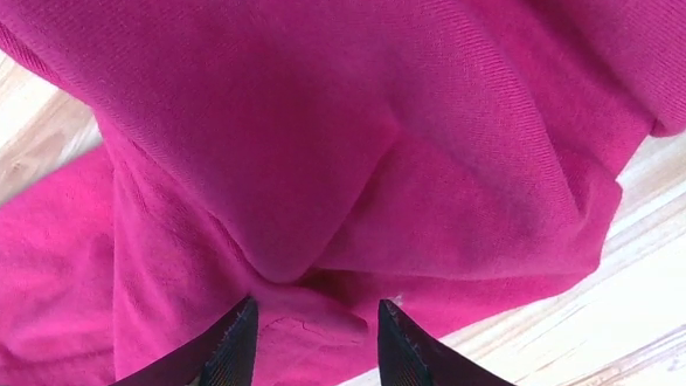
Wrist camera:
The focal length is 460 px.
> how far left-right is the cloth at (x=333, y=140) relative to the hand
0.004 metres to the right or so.
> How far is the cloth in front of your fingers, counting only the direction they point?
It's 0.009 metres.
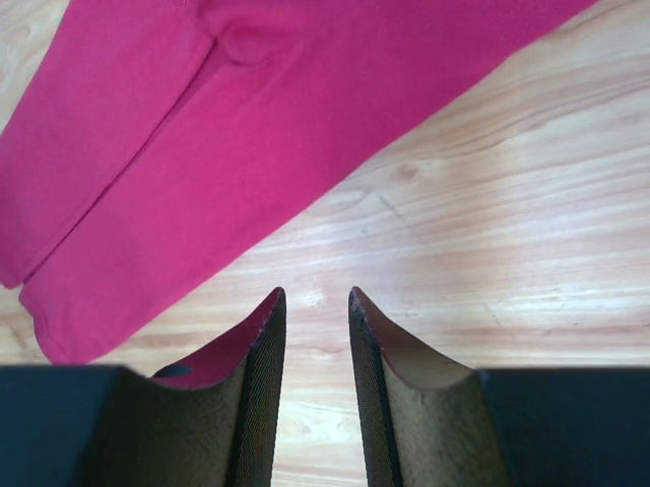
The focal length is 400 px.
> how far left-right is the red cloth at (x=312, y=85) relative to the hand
0.004 metres to the left or so.
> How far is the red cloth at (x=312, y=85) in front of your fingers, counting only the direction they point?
It's 0.142 metres.
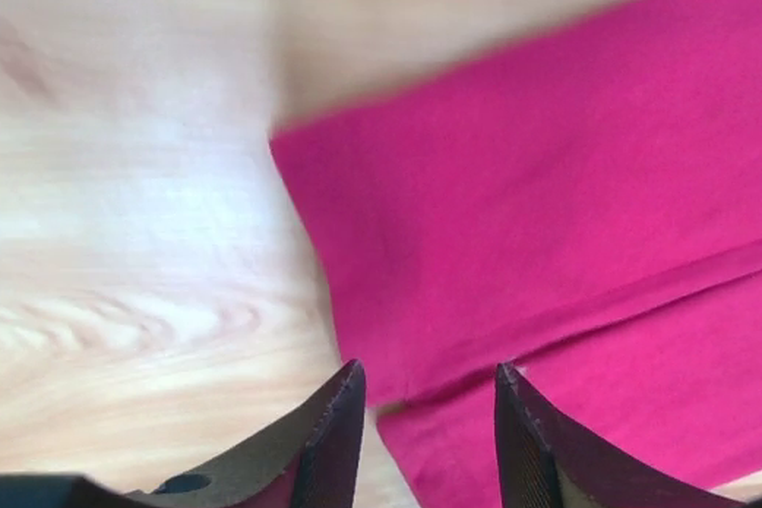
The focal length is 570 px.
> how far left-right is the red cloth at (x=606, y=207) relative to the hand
0.061 metres to the right or so.
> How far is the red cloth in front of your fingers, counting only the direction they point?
It's 0.072 metres.
